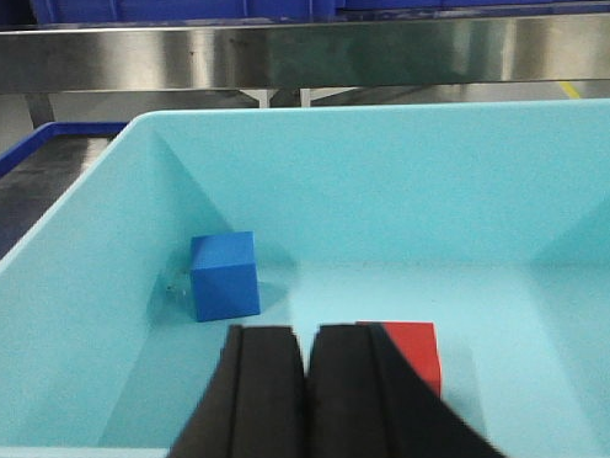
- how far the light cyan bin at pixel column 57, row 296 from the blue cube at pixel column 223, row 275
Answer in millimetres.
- about 95 mm
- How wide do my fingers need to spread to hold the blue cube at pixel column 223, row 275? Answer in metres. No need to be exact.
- about 0.03 m
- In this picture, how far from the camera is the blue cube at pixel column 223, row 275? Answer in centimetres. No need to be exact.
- about 32 cm
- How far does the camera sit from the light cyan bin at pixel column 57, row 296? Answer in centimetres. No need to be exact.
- about 24 cm
